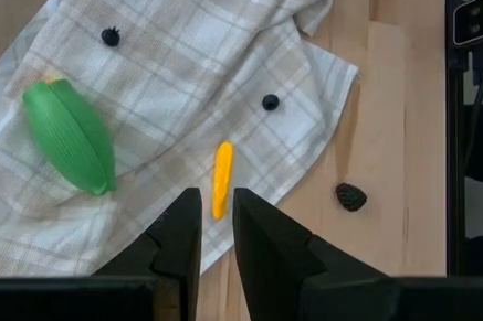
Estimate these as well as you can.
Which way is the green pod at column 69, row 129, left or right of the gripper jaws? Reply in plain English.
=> Relative to my fingers, the green pod at column 69, row 129 is on my left.
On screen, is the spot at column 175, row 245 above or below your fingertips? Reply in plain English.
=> In the image, the spot at column 175, row 245 is below the fingertips.
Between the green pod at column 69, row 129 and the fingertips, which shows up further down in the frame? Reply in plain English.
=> The fingertips are further down in the frame.
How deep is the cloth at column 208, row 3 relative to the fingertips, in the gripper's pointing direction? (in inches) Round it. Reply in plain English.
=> Projected onto the approach axis, the distance from the fingertips to the cloth at column 208, row 3 comes to 10 in.
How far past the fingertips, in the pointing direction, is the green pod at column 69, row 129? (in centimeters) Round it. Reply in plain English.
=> Counting only the direction the gripper points, the green pod at column 69, row 129 is ahead of the jaw tips by 13 cm.
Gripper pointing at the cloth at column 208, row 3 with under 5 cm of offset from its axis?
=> no
